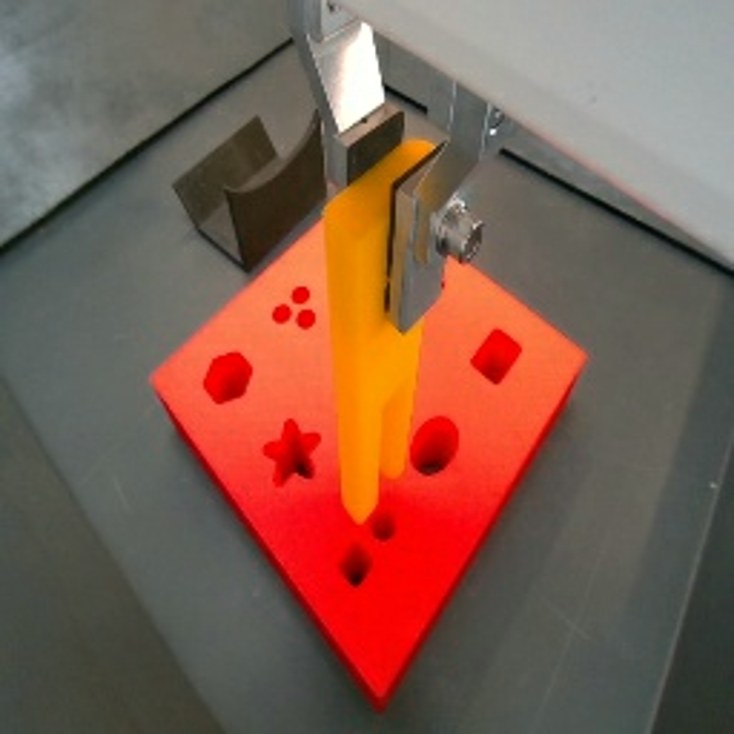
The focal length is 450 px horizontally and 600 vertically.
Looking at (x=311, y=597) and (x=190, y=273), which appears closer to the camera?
(x=311, y=597)

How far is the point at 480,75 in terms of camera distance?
0.259ft

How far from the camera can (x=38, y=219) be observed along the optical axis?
48.4 centimetres

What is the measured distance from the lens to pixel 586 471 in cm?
33.8

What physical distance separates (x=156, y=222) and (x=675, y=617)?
0.529 m

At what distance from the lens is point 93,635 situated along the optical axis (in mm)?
267

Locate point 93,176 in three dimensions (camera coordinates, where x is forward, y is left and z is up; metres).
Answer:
(0.511, 0.305, 0.167)

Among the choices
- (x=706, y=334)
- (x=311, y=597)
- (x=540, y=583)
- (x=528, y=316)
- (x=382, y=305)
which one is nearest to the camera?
(x=382, y=305)

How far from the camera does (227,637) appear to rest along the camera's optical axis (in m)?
0.294

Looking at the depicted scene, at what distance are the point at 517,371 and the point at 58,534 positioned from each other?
13.02 inches

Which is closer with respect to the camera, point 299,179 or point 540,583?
point 540,583

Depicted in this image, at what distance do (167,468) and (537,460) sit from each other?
0.287 metres

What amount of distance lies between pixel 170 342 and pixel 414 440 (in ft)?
0.791

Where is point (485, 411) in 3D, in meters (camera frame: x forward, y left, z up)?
(0.307, -0.087, -0.021)

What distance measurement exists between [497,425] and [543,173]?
0.299 metres

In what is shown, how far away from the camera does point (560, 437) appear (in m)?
0.351

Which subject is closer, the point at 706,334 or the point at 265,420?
the point at 265,420

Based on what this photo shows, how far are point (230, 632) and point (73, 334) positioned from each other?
27.1 cm

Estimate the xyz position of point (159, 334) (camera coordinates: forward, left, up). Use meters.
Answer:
(0.415, 0.185, 0.025)

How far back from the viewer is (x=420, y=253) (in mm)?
119

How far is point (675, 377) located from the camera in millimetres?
373

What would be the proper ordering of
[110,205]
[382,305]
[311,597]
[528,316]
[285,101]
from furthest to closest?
[285,101]
[110,205]
[528,316]
[311,597]
[382,305]

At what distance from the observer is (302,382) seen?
323 millimetres
